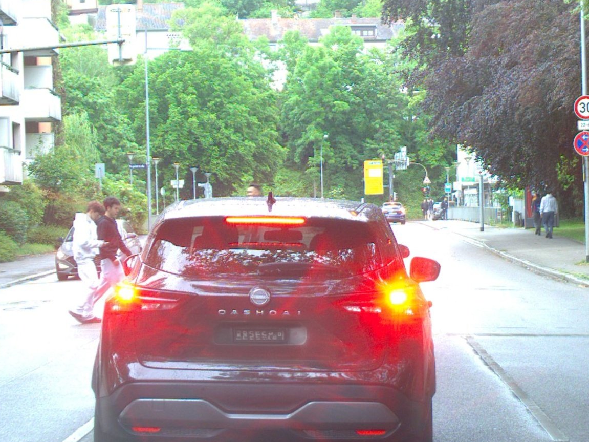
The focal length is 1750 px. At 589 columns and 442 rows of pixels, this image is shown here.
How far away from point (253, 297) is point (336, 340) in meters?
0.48

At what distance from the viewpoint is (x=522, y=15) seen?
62404 millimetres

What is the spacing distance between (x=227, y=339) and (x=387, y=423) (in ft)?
2.97

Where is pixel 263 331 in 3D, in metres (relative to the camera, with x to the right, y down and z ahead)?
(-0.16, 0.55, 8.82)

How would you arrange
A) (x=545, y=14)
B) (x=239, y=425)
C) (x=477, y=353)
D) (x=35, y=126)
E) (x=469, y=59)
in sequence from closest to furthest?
(x=239, y=425), (x=477, y=353), (x=545, y=14), (x=469, y=59), (x=35, y=126)

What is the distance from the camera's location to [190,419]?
8.79 metres

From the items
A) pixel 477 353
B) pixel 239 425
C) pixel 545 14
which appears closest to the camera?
pixel 239 425

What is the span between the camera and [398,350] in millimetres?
8852

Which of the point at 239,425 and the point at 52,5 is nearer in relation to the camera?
the point at 239,425

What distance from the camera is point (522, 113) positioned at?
58.4 metres

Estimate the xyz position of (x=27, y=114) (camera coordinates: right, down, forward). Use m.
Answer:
(-10.04, -3.97, 66.52)

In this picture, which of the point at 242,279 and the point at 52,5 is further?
the point at 52,5

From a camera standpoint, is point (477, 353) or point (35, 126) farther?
point (35, 126)

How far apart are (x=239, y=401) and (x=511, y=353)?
10644mm

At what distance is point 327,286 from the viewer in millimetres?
8817

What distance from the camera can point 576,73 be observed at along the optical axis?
48671mm

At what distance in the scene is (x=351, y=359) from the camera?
878 centimetres

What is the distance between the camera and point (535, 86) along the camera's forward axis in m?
53.9

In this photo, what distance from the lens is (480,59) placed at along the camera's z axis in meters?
62.0

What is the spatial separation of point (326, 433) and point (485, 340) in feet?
39.1

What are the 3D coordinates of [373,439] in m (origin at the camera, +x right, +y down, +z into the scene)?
(0.40, 1.09, 8.81)

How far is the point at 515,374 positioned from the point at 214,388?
321 inches

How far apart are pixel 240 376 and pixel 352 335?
60 cm
